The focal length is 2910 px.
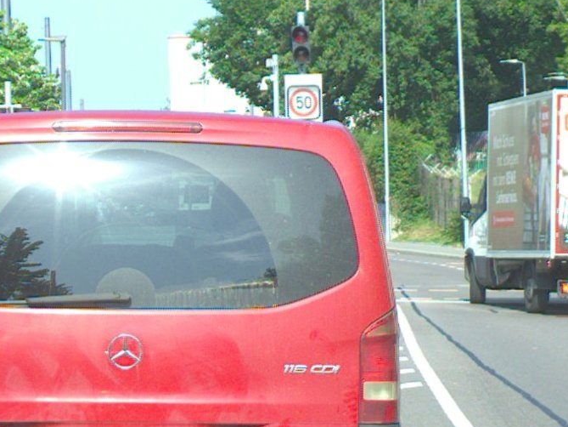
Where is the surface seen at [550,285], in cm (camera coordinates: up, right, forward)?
(-99, 372, 4076)

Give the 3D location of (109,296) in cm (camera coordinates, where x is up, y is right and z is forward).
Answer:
(-26, -55, 911)

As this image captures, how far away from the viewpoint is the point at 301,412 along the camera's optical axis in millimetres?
9091

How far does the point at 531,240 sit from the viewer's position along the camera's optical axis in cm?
4151

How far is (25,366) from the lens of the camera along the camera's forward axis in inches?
355

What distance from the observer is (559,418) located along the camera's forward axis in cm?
2078

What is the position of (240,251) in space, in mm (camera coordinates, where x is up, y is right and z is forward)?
(-118, -135, 9094)

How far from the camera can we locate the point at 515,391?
913 inches

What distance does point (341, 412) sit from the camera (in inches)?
358

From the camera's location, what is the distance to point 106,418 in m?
9.06

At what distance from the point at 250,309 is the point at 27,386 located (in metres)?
0.73

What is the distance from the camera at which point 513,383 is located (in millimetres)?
24172

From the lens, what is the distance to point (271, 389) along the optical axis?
907 cm
